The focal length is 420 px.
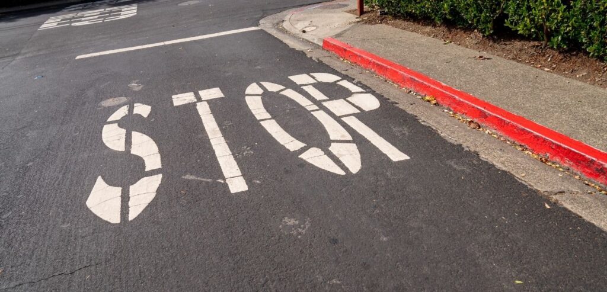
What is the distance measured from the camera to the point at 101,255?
3125mm

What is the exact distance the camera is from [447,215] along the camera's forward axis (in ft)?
10.7

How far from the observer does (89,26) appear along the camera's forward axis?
43.3 ft

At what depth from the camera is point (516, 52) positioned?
6.46m

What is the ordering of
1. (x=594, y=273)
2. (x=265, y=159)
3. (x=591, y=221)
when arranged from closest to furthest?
(x=594, y=273)
(x=591, y=221)
(x=265, y=159)

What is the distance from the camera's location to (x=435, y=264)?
2805 mm

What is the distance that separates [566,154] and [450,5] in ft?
14.8

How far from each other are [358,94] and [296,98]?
34.4 inches

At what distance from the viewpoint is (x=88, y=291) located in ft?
9.25

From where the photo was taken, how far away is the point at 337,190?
3.69 m

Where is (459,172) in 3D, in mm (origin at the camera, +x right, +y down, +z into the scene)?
(1414, 237, 3854)

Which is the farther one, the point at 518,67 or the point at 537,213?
the point at 518,67

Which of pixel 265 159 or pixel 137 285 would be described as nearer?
pixel 137 285

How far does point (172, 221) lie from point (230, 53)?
5777 millimetres

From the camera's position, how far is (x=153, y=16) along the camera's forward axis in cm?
1388

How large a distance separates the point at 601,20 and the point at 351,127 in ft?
11.2

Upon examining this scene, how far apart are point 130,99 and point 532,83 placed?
18.5ft

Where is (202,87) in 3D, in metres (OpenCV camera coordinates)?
(-1.58, -0.91, 6.63)

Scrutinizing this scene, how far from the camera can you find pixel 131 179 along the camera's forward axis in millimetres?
4098

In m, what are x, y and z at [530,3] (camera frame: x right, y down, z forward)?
(3.26, -2.04, 6.09)

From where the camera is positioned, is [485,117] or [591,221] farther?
[485,117]

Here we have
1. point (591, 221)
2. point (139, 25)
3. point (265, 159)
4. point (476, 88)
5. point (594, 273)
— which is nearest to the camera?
point (594, 273)

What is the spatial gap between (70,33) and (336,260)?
41.0 feet
